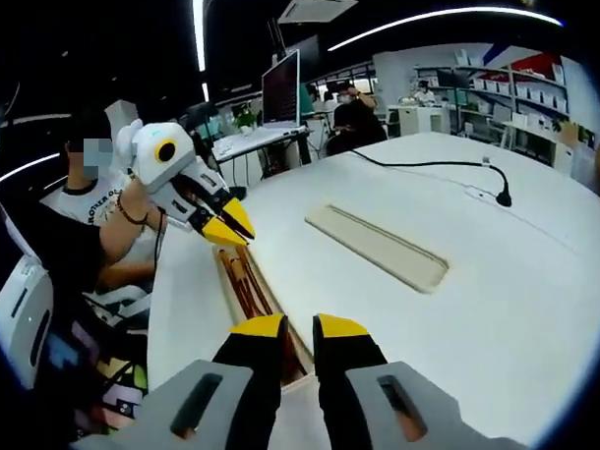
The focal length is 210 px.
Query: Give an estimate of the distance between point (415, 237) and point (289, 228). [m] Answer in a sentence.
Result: The 3D distance between point (415, 237) and point (289, 228) comes to 0.193 m.
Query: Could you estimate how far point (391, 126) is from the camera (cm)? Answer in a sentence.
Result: Point (391, 126) sits 283.6 cm from the camera.
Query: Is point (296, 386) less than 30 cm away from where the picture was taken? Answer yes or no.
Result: Yes
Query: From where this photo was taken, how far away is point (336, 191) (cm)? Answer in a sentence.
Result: From the viewpoint of this photo, point (336, 191) is 41.8 cm away.
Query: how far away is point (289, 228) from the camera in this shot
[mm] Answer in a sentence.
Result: The camera sees point (289, 228) at a depth of 335 mm.
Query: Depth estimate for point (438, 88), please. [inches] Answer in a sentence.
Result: The distance from the camera to point (438, 88) is 111.2 in.
